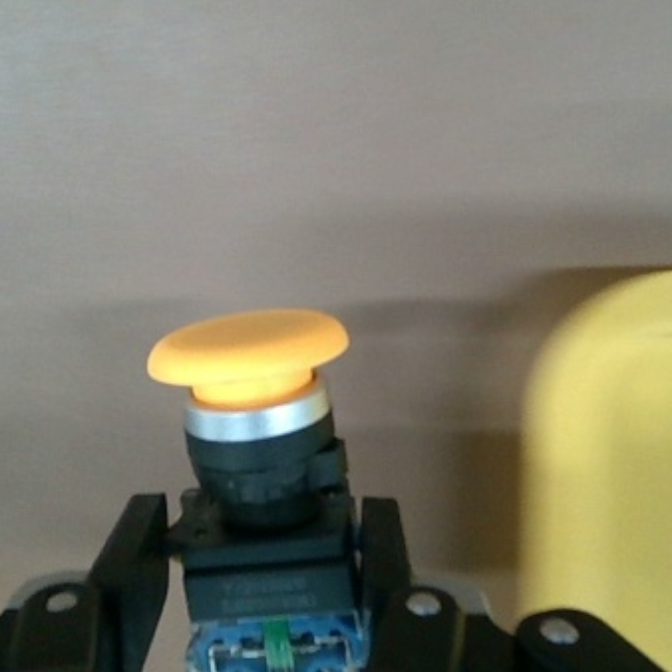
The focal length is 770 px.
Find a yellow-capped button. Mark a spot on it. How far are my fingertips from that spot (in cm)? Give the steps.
Where the fingertips would meet: pixel (268, 543), depth ≈ 16.4 cm
Yellow-capped button: pixel (241, 360), depth ≈ 13.8 cm
Forward = object depth − fingertip depth = 13.8 − 16.4 = -2.6 cm
Right of the fingertips ≈ -0.3 cm
Down from the fingertips ≈ -4.2 cm
Total distance = √(forward² + right² + down²) = √((-2.6)² + (-0.3)² + (-4.2)²) = 4.9 cm
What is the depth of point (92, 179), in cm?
22.0
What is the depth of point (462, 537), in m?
0.228
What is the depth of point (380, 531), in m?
0.141
